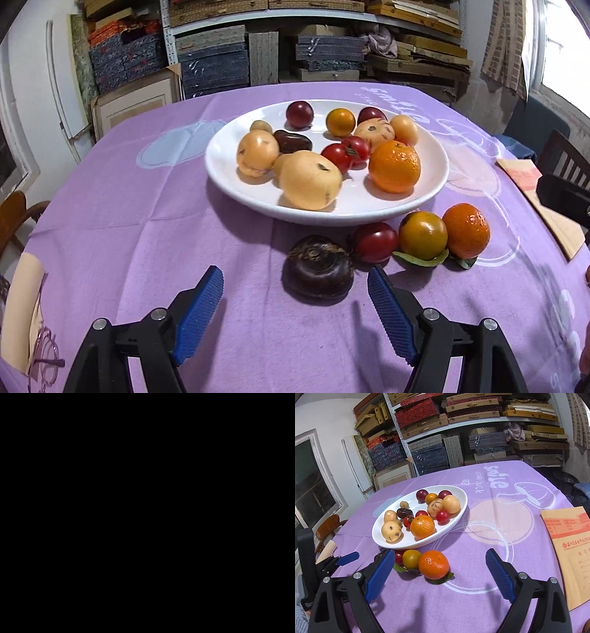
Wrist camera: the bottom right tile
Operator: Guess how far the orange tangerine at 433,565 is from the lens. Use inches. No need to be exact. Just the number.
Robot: 6
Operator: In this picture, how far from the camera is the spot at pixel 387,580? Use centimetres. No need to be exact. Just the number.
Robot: 19
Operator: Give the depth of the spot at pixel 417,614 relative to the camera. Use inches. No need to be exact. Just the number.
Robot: 5
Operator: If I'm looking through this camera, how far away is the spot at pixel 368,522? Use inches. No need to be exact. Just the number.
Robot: 17
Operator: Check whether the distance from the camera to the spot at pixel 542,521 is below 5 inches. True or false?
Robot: False.
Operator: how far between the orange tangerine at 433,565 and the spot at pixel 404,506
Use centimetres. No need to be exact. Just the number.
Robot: 25
